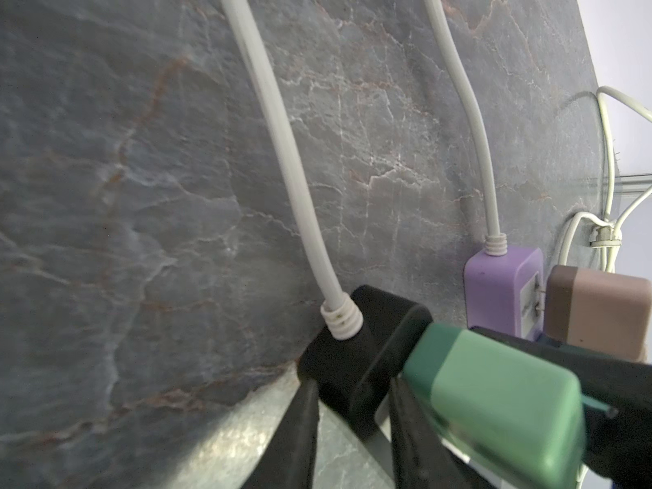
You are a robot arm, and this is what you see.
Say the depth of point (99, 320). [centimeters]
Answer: Point (99, 320) sits about 7.6 centimeters away.
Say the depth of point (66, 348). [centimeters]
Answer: Point (66, 348) sits about 7.3 centimeters away.
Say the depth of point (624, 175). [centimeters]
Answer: Point (624, 175) sits about 55.5 centimeters away.
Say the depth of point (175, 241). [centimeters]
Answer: Point (175, 241) sits about 8.3 centimeters away.
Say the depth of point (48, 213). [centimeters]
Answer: Point (48, 213) sits about 6.9 centimeters away.
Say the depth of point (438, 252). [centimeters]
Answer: Point (438, 252) sits about 15.8 centimeters away.
